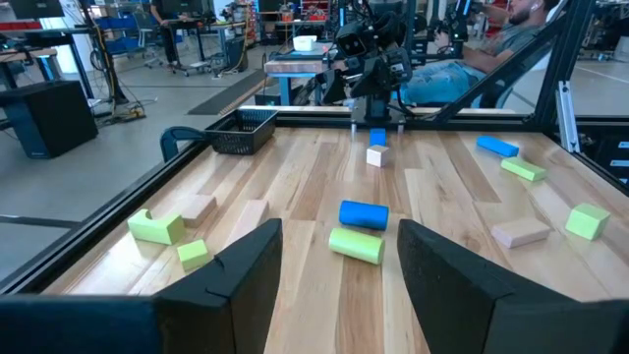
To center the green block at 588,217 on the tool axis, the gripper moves 32.1 centimetres to the right and 11.9 centimetres down.
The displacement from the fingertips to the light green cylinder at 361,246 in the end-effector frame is 4.0 centimetres to the right, 14.1 centimetres down and 22.1 centimetres forward.
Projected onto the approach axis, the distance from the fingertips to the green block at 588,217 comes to 25.1 centimetres.
